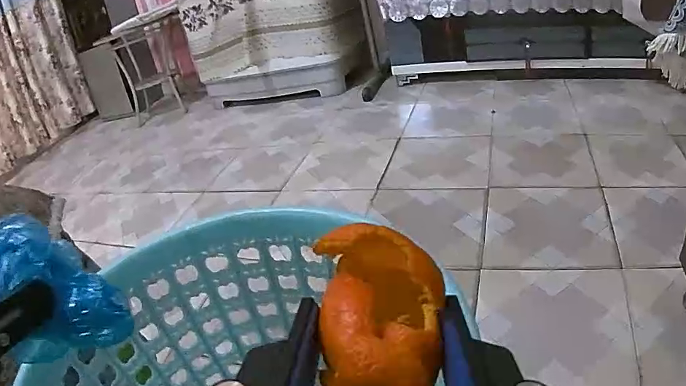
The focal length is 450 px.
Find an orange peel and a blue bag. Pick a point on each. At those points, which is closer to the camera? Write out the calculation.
Orange peel: at (383, 333), depth ≈ 10.1 cm
Blue bag: at (90, 309), depth ≈ 16.0 cm
Compare the depths: 10.1 < 16.0
Closer to the camera: orange peel
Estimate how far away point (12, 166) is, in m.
2.067
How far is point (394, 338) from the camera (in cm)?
9.8
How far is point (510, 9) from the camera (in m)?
1.613
